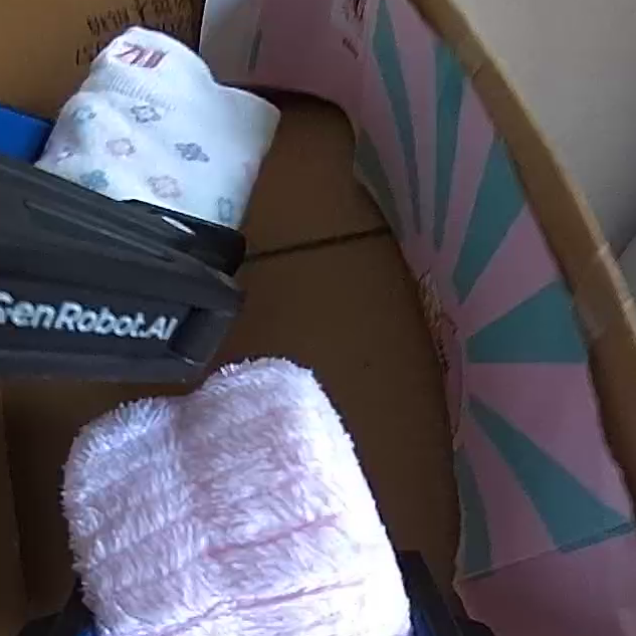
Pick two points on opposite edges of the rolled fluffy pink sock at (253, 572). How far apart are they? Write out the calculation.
Actual span ≈ 4.8 cm
Edge pixels: (97, 625), (385, 529)
Span in the image = √((385 − 97)² + (625 − 529)²) = 304 px
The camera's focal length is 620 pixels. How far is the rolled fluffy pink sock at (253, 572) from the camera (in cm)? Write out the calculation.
Depth = focal length × actual span / span in the image = 620 × 4.8 / 304 = 9.8 cm
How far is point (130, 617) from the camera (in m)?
0.091
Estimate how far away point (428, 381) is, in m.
0.165
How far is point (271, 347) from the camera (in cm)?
17.9
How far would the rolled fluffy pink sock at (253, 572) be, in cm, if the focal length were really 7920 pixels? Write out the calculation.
Depth = focal length × actual span / span in the image = 7920 × 4.8 / 304 = 125.1 cm
